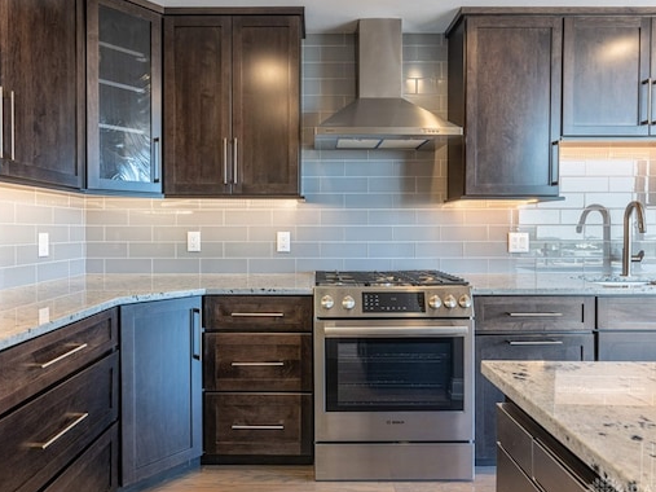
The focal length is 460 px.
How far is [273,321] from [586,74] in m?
2.05

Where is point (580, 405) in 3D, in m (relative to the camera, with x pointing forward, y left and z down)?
(0.79, -0.42, 0.27)

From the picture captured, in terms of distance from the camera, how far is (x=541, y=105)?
7.85 ft

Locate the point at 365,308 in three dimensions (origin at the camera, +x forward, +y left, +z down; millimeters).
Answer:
(2117, -171, 288)

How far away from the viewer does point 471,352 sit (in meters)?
2.15

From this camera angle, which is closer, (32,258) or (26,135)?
(26,135)

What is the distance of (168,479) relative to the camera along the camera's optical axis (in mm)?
2152

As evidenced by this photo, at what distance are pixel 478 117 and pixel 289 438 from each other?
1.87 metres

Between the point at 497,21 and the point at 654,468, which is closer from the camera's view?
the point at 654,468

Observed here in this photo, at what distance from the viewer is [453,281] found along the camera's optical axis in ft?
7.31

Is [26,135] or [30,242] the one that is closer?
[26,135]

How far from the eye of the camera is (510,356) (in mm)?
2200

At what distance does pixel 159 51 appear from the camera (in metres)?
2.31

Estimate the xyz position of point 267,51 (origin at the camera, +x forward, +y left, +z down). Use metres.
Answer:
(2.35, 0.32, -1.01)

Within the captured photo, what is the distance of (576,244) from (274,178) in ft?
5.98

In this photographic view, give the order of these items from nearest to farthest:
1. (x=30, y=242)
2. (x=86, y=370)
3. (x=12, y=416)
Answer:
(x=12, y=416), (x=86, y=370), (x=30, y=242)

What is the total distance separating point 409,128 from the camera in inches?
87.8

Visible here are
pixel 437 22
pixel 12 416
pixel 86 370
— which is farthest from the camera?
pixel 437 22

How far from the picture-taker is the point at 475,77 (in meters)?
2.39

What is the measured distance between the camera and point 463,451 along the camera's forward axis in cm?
217

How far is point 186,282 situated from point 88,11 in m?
1.36

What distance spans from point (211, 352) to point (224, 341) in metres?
0.08

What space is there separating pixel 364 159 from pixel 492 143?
71cm
